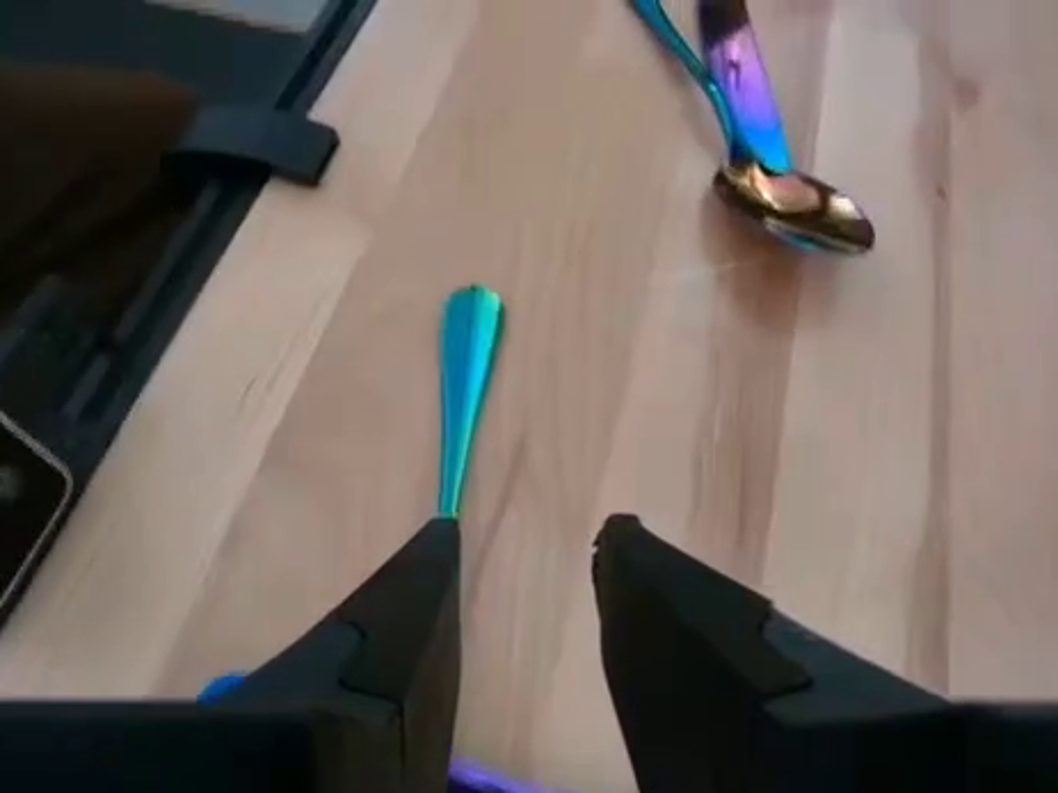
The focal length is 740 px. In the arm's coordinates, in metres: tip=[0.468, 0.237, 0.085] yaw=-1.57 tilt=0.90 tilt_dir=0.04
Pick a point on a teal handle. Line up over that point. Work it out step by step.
Teal handle: pixel (462, 394)
Going straight down, the gripper lands at: (514, 667)
Error right in the image ≈ -0.013 m
Error up in the image ≈ 0.077 m
Image right, in the arm's axes = (cos(yaw), sin(yaw)) = (cos(-1.57), sin(-1.57)) = (0.001, -1.000)
Image up, in the arm's axes = (-sin(yaw), cos(yaw)) = (1.000, 0.001)
Move = error right × image right + error up × image up = -0.013 × (0.001, -1.000) + 0.077 × (1.000, 0.001) = (0.077, 0.013) m
New position = tip + move = (0.468, 0.237) + (0.077, 0.013) = (0.545, 0.250) m
Distance to move = √(0.077² + 0.013²) = 0.078 m
Lined up before moving (within 0.02 m)? 0.078 ≥ 0.02, so no
